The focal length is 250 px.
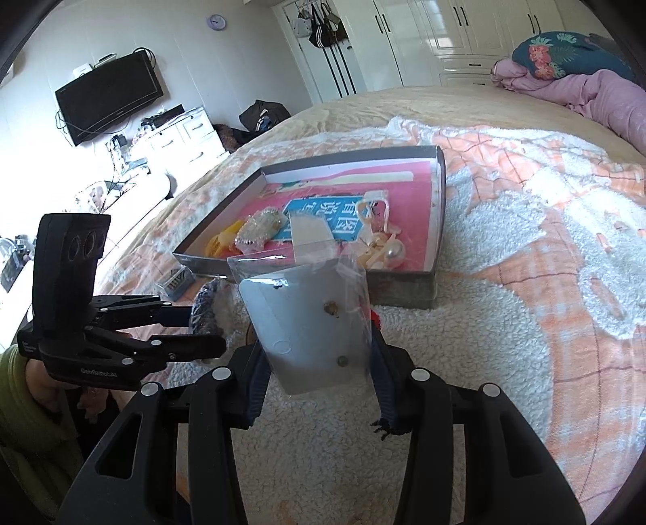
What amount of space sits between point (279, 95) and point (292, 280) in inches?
122.37

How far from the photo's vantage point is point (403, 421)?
6.2 centimetres

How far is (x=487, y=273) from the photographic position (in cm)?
15.8

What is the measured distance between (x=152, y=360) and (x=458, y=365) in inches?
7.20

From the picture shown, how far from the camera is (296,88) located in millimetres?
2641

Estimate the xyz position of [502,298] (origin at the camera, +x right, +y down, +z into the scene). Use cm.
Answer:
(12.4, 2.2, 13.6)

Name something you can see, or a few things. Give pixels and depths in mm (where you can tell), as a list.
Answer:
- fluffy orange-and-white blanket (525, 282): 133 mm
- earring card (307, 323): 91 mm
- TV (109, 96)

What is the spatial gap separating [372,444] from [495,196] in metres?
0.26

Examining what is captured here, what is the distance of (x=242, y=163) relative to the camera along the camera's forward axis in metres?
0.63

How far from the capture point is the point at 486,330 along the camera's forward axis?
12.7cm

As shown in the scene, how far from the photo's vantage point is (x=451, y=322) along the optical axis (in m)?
0.14

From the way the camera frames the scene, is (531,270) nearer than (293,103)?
Yes

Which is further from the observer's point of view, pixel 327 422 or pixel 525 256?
pixel 525 256

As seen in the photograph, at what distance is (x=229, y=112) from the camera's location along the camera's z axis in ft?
6.19

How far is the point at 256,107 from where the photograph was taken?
2001 mm

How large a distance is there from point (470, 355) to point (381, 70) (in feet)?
8.98

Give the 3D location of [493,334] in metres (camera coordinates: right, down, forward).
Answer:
(0.107, 0.042, 0.122)

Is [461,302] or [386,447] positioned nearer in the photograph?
[386,447]
